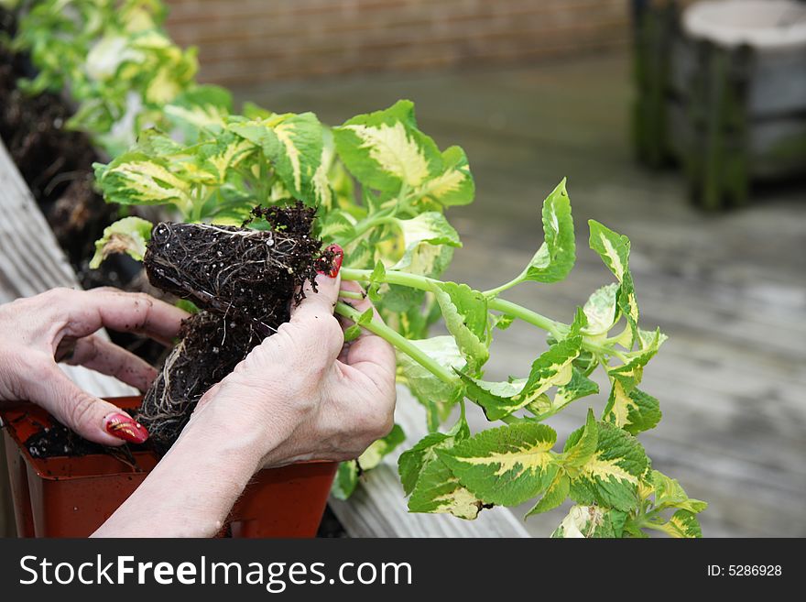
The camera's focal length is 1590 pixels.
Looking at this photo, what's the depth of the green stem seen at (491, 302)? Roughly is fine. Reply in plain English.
About 628 mm.

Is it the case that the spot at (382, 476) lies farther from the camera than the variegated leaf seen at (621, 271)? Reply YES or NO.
YES

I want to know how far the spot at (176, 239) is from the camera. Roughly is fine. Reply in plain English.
Roughly 623 mm from the viewpoint.

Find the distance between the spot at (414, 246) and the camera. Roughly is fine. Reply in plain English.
638 mm or so.

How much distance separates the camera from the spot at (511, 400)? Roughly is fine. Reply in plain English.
Estimated at 600 mm.

